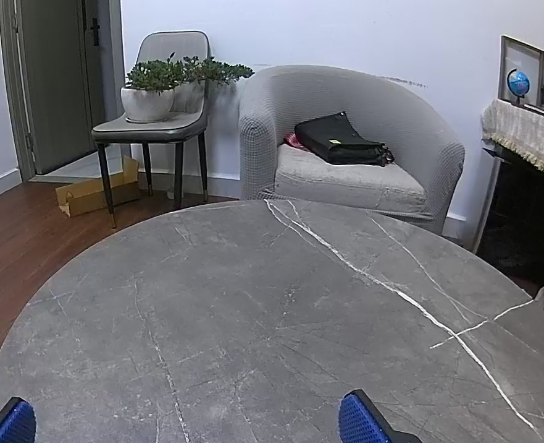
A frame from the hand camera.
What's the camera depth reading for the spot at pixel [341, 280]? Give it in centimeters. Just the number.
33
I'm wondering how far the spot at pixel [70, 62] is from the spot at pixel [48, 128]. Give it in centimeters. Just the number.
53
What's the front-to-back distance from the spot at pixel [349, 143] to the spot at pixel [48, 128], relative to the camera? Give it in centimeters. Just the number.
93
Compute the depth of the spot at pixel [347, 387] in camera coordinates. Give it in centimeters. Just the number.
22
